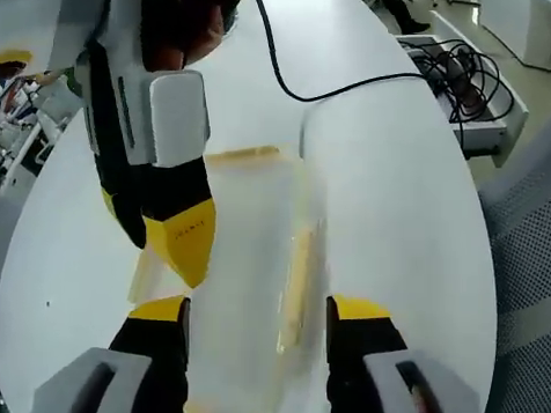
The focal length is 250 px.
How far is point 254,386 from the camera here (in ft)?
0.518

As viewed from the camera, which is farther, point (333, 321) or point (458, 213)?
point (458, 213)

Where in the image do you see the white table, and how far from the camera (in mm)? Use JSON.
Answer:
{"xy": [416, 193], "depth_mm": 189}

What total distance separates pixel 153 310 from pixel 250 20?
0.713m

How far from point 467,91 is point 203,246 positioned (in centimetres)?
48.6

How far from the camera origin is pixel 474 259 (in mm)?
145

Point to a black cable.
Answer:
(347, 87)

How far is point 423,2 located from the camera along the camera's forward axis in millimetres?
1599

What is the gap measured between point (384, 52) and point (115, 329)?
522mm

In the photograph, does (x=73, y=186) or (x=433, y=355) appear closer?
(x=433, y=355)

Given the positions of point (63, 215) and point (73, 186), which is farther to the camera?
point (73, 186)

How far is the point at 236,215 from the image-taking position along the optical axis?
24.0 centimetres

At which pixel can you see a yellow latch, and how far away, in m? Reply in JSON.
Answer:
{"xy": [298, 274], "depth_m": 0.194}

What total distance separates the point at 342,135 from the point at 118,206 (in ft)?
0.706

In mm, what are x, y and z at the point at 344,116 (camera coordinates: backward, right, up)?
(-255, 78, 100)

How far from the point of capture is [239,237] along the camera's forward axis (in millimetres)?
228

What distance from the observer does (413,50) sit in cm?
36.3

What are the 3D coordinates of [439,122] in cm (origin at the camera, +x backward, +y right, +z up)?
(-21.0, 17.7, 8.6)

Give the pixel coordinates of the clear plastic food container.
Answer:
(248,286)

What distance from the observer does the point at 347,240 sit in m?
0.194

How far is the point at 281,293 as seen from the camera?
191 millimetres
